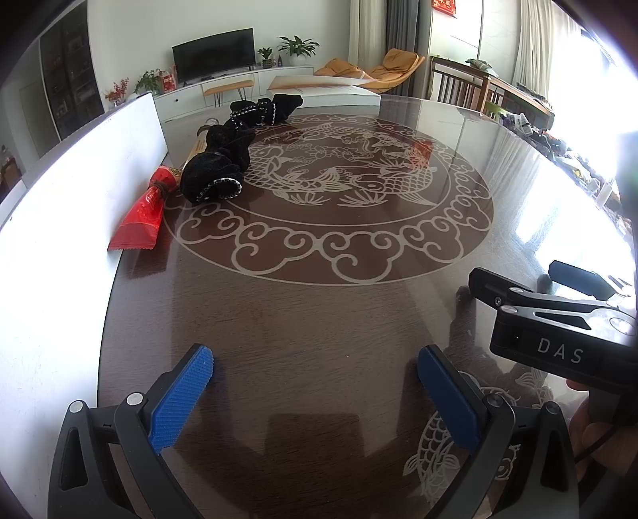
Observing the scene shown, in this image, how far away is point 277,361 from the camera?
0.370 feet

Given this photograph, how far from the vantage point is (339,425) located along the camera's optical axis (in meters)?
0.094

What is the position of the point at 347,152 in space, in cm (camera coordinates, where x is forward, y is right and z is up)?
(24.0, 3.7, 13.5)

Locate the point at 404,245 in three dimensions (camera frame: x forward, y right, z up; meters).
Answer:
(0.157, 0.061, 0.021)

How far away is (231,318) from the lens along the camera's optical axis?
0.126 meters

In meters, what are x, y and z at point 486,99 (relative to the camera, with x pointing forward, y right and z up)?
(1.160, 1.348, 1.381)

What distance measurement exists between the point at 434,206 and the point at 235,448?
0.217 metres

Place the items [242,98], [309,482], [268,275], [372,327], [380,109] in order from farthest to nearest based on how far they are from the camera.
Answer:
[242,98], [380,109], [268,275], [372,327], [309,482]

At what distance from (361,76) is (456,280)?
192.3 cm

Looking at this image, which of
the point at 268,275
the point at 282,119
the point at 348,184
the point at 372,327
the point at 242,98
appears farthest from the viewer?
the point at 242,98

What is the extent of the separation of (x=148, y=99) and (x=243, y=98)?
246.6 cm

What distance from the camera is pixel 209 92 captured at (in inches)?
67.99

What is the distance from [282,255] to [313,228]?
30mm

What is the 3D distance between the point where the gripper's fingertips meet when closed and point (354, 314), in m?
0.027

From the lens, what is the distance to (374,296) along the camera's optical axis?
5.28 inches

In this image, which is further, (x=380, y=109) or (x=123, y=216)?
(x=380, y=109)

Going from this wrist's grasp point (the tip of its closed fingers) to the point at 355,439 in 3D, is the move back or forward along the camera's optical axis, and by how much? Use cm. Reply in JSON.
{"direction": "back", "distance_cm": 4.1}

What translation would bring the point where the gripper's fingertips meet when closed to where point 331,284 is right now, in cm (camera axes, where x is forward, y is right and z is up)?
(0.8, 1.1, 3.0)

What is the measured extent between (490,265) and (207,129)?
0.348 m

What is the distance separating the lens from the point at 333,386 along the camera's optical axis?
105 millimetres

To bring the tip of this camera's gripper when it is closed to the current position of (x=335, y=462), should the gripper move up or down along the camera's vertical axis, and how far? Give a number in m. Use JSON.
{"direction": "down", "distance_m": 0.045}

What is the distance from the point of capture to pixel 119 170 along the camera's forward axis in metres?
0.154

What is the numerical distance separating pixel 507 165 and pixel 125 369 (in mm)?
503

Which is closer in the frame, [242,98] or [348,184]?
[348,184]

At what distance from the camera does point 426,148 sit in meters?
0.262

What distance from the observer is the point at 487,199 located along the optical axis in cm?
20.0

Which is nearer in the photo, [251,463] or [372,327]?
[251,463]
